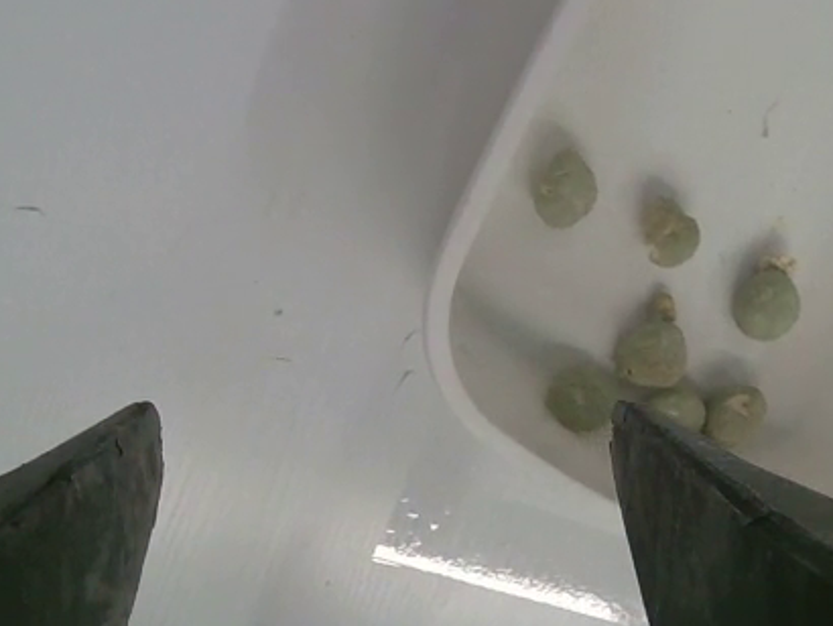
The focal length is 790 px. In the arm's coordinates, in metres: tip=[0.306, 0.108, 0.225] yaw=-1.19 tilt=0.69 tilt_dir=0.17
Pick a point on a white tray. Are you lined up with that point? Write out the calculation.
White tray: pixel (803, 57)
Going straight down, the gripper lands at: (310, 270)
Gap right in the picture ≈ 0.233 m
Gap up in the picture ≈ 0.094 m
Picture right, in the arm's axes = (cos(yaw), sin(yaw)) = (cos(-1.19), sin(-1.19)) = (0.372, -0.928)
Picture up, in the arm's axes = (-sin(yaw), cos(yaw)) = (0.928, 0.372)
Move = gap right × picture right + gap up × picture up = 0.233 × (0.372, -0.928) + 0.094 × (0.928, 0.372) = (0.174, -0.181) m
Target = tip + move = (0.306, 0.108) + (0.174, -0.181) = (0.480, -0.073) m
Length of the move = √(0.174² + (-0.181)²) = 0.251 m
Lined up (within 0.02 m)? 0.251 ≥ 0.02, so no
